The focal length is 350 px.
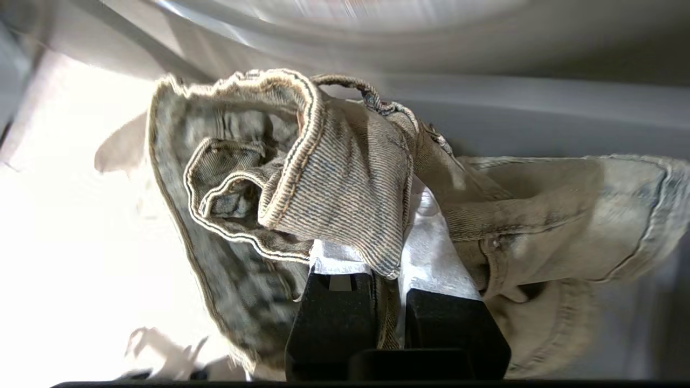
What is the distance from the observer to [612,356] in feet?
1.338

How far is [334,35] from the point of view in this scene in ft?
0.939

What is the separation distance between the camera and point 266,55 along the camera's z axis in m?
0.335

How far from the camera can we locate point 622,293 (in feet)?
1.366

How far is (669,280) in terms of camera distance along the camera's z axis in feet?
1.290

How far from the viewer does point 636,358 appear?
0.397 metres

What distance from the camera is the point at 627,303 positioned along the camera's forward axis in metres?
0.413

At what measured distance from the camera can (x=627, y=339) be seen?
1.332 ft

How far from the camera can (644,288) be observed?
1.340 feet
